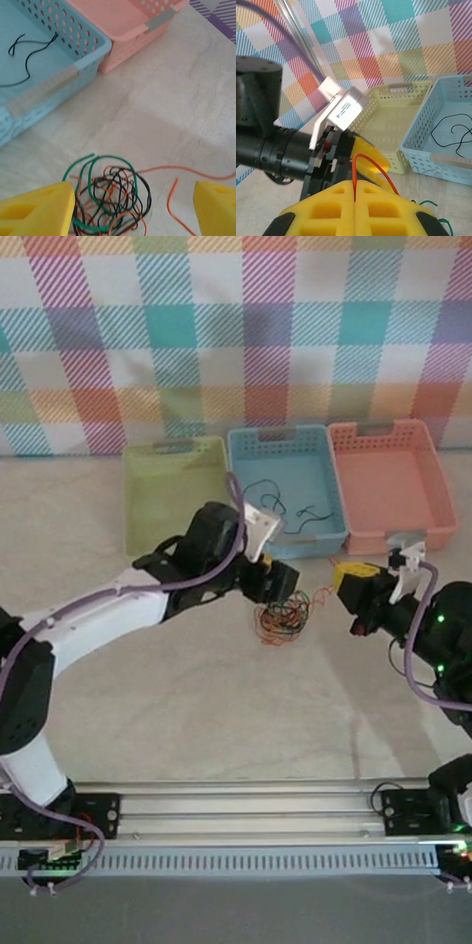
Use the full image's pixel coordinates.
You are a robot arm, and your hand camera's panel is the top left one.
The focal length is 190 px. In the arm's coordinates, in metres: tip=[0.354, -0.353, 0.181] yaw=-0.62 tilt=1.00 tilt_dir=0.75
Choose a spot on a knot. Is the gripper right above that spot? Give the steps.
Knot: at (108, 197)
Going straight down, the gripper lands at: (91, 212)
Gap right in the picture: about 0.018 m
Gap up in the picture: about 0.018 m
Picture right, in the arm's axes = (cos(yaw), sin(yaw)) = (cos(-0.62), sin(-0.62)) = (0.814, -0.581)
Picture up, in the arm's axes = (-sin(yaw), cos(yaw)) = (0.581, 0.814)
Move = gap right * picture right + gap up * picture up = 0.018 * (0.814, -0.581) + 0.018 * (0.581, 0.814) = (0.025, 0.004) m
New position = tip + move = (0.354, -0.353) + (0.025, 0.004) = (0.379, -0.349) m
Distance to move = sqrt(0.025^2 + 0.004^2) = 0.025 m
Lined up (within 0.02 m)? 0.025 >= 0.02, so no
